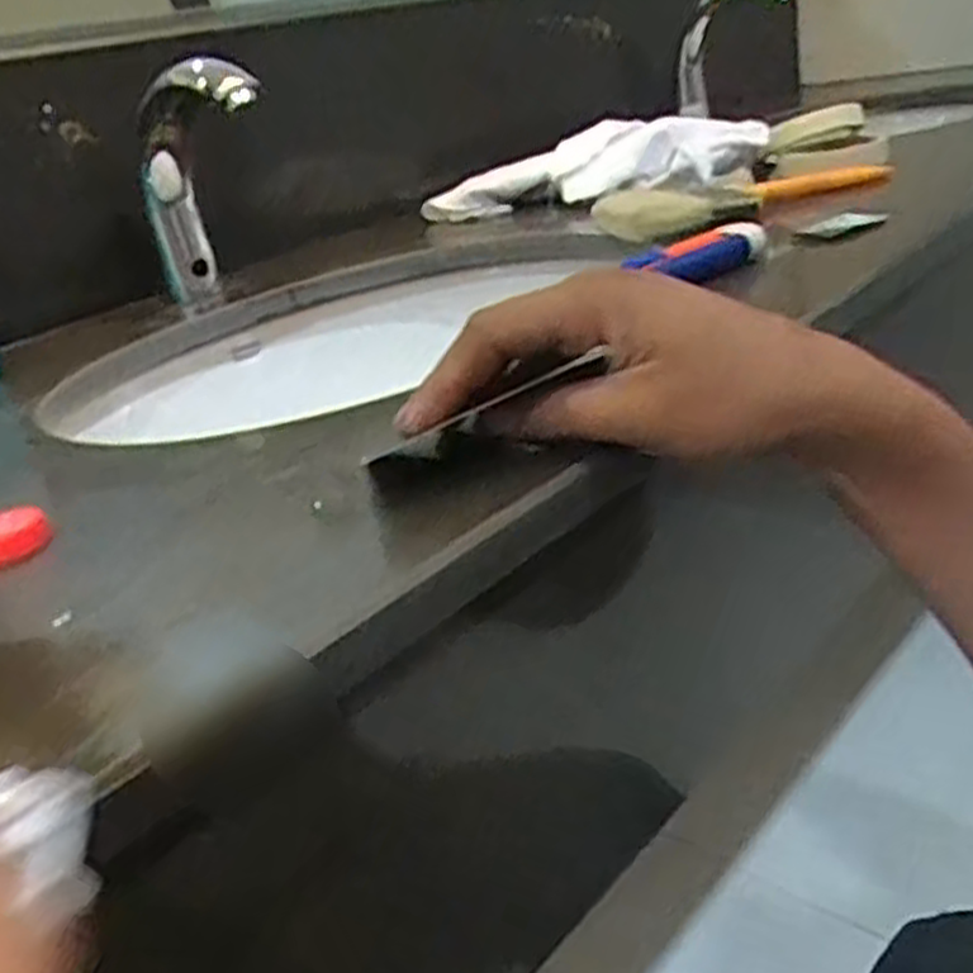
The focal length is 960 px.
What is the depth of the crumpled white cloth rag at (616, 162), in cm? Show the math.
Edge pixels: (428, 199), (768, 145)
True size ≈ 31.0 cm
Size in pixels = √((768 - 428)² + (199 - 145)²) = 344 px
Distance = focal length · true size / size in pixels = 960 · 31.0 / 344 = 86.5 cm
